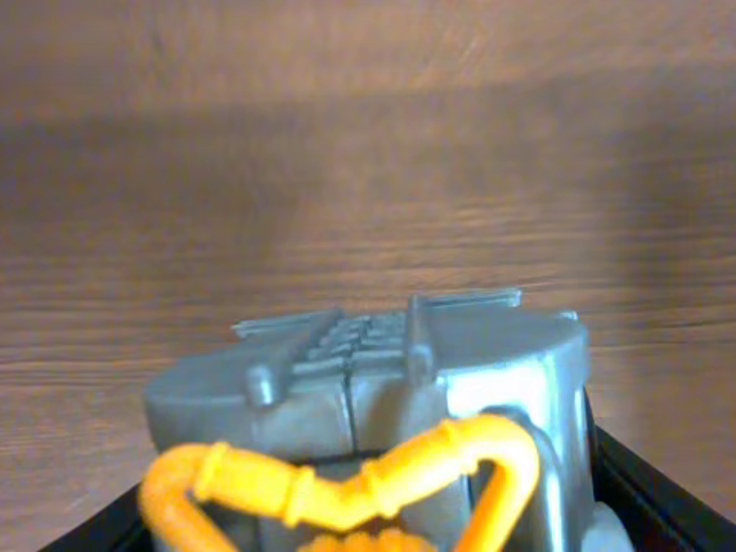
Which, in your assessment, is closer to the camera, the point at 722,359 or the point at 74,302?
the point at 722,359

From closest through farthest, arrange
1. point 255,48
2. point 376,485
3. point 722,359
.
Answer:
1. point 376,485
2. point 722,359
3. point 255,48

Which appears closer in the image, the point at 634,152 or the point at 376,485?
the point at 376,485

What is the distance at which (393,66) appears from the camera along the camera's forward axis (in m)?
0.190

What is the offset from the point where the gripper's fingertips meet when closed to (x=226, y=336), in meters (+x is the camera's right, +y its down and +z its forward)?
(-0.059, -0.011, 0.096)

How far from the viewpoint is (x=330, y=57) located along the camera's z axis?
193 millimetres

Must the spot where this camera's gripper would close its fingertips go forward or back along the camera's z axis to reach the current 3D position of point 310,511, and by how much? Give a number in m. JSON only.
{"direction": "back", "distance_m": 0.039}

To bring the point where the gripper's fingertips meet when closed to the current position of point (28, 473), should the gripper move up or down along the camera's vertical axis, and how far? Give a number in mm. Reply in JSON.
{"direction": "down", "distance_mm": 40}

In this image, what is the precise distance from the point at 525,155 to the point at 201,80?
0.418ft

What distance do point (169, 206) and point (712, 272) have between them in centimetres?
20.5

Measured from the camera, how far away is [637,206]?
6.99 inches

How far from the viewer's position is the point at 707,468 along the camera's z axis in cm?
17.0

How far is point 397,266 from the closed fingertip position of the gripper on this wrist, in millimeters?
98

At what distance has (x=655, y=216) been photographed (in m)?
0.177

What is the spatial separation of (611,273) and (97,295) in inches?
7.60

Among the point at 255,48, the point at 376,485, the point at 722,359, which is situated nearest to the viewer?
the point at 376,485

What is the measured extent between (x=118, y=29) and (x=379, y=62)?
4.06 inches

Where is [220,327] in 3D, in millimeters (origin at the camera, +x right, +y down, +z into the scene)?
(-55, 19, 191)

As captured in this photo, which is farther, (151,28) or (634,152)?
(151,28)

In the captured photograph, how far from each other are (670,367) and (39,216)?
0.245m

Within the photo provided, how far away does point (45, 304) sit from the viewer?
0.198m

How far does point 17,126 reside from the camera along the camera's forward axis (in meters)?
0.203

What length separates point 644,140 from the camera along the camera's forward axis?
0.586ft

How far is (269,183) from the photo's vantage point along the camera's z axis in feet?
0.630

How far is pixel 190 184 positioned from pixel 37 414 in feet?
0.340

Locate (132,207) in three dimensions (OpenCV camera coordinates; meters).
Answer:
(-0.089, -0.026, 0.197)

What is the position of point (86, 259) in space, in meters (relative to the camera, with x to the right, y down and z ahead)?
(-0.106, -0.006, 0.197)
